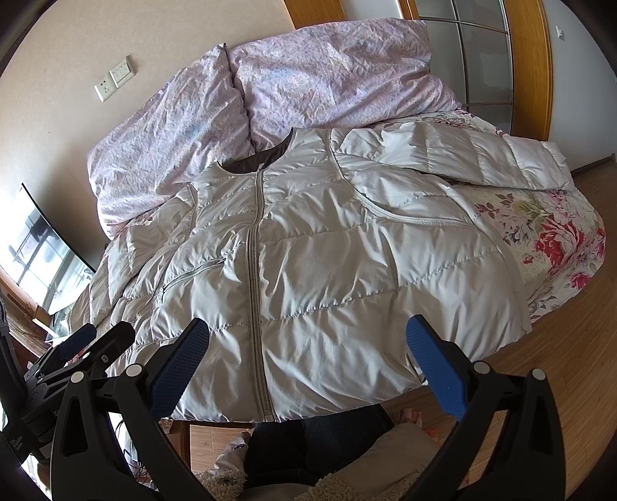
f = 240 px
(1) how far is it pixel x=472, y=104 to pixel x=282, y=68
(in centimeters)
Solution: Around 115.7 centimeters.
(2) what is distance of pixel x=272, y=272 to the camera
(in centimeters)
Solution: 24.7 centimeters.
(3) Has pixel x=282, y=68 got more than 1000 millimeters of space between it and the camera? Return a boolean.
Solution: False
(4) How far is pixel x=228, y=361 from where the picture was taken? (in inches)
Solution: Depth: 7.6 inches.
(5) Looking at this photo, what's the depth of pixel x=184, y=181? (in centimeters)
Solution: The camera is 56.3 centimeters from pixel x=184, y=181.
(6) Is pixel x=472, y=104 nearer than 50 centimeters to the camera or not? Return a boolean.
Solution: False
